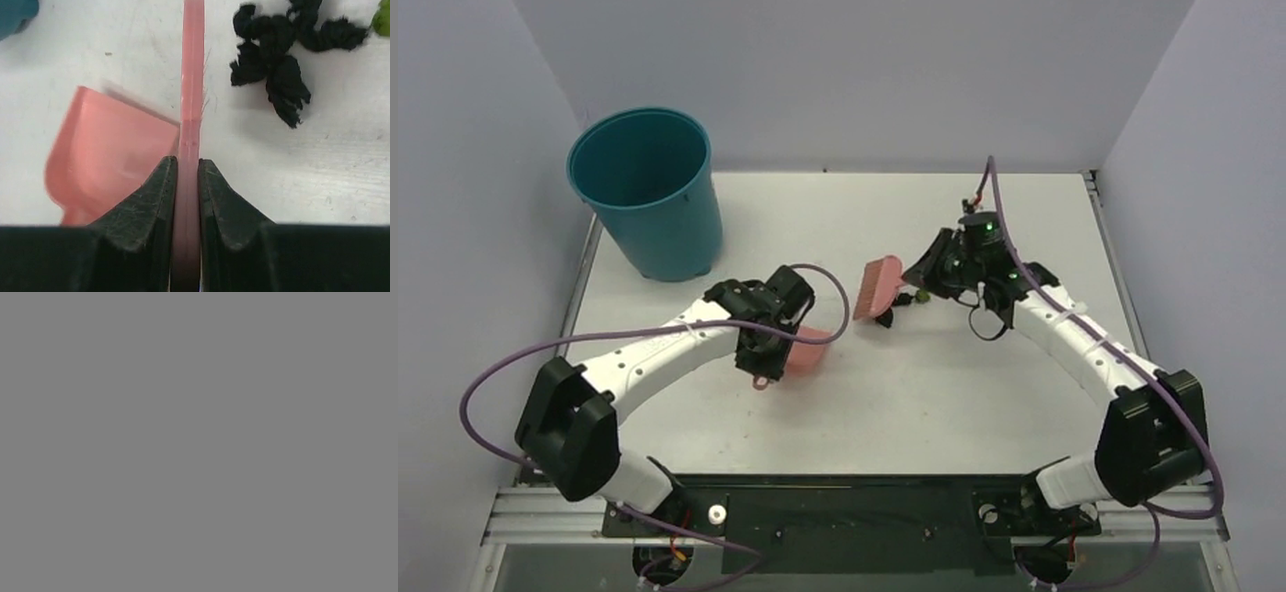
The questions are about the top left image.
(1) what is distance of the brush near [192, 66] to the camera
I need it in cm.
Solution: 15.5 cm
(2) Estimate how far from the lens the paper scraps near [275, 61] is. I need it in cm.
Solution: 27.5 cm
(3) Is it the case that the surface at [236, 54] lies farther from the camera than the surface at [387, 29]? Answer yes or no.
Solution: yes
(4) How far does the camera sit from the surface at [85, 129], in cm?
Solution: 41.4 cm
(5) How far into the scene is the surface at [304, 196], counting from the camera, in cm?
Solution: 29.5 cm
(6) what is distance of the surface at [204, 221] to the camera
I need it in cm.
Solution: 8.6 cm
